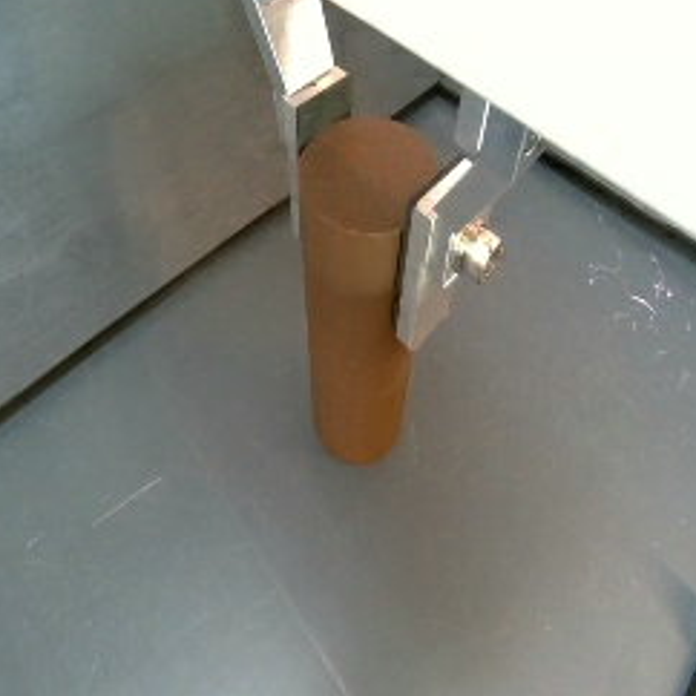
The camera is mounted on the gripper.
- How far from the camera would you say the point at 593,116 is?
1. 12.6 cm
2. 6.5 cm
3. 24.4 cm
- 2
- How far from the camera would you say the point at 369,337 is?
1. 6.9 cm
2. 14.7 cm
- 2
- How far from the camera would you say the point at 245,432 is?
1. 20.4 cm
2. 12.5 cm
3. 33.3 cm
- 1
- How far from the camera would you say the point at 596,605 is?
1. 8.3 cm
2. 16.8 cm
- 2
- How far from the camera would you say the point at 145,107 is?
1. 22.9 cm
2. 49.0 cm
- 1
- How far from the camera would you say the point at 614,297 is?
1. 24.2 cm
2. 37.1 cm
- 1
